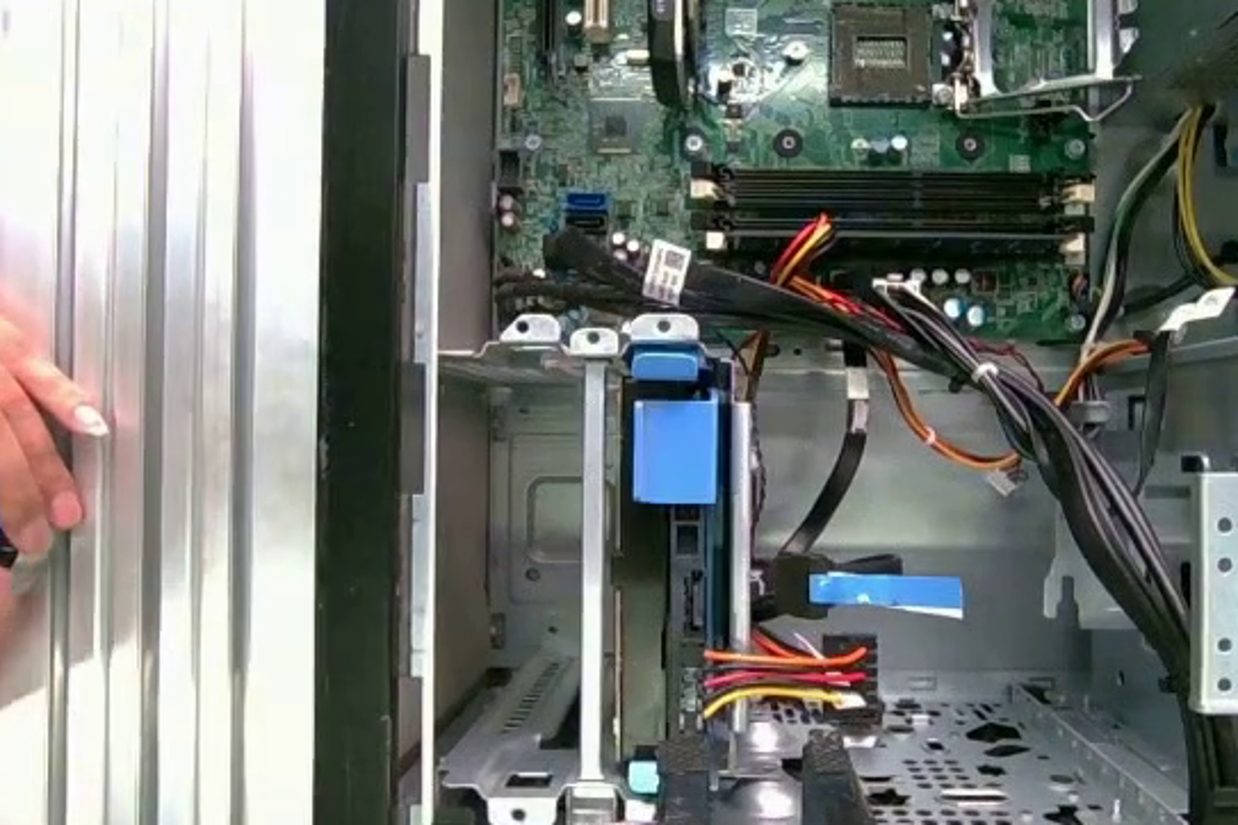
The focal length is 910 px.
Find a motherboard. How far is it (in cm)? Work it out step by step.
Location: (746, 48)
Edges: (500, 103), (1070, 103)
Span in pixels = 1070 - 500 = 570 px
Real span ≈ 23.2 cm
Depth = focal length · real span / span in pixels = 910 · 23.2 / 570 = 37.0 cm
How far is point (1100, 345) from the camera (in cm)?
35.3
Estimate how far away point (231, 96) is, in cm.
39.1
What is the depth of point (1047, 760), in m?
0.305
